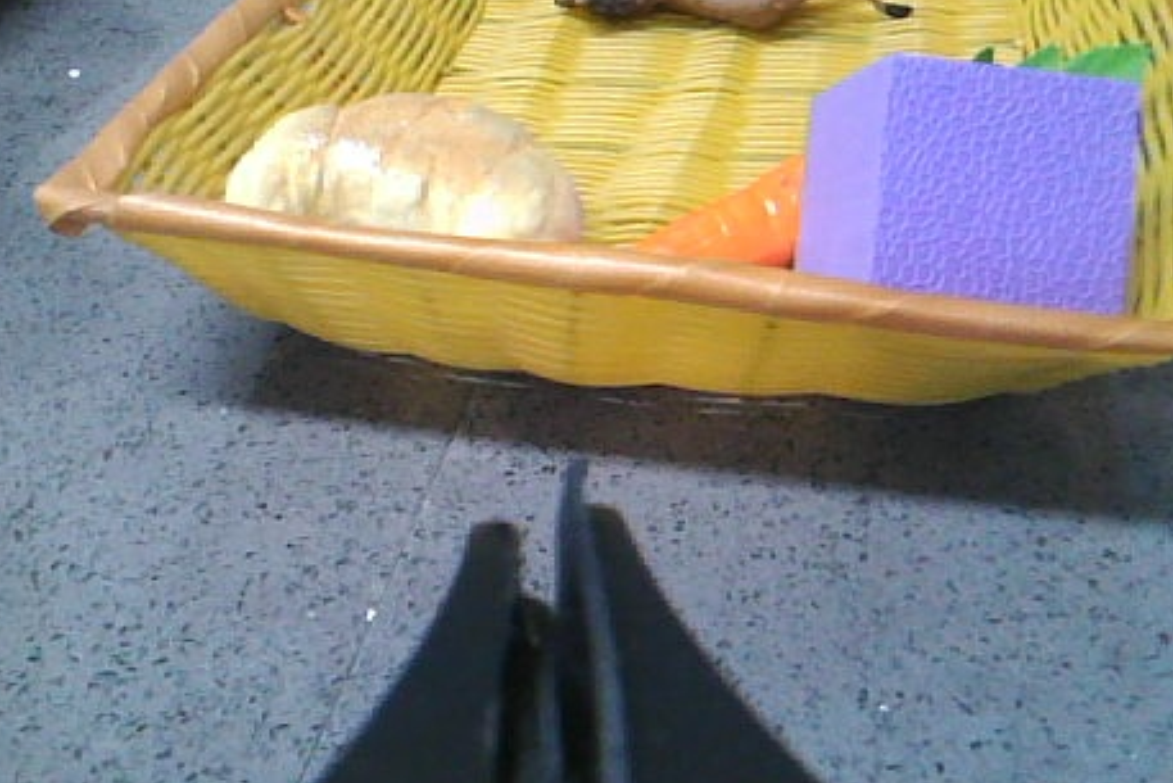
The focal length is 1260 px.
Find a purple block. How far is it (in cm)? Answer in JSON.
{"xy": [971, 180], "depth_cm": 29.1}
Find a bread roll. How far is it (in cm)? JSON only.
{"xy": [427, 163], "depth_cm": 33.8}
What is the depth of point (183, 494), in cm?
32.9
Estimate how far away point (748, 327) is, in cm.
28.8
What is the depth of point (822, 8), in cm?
51.2
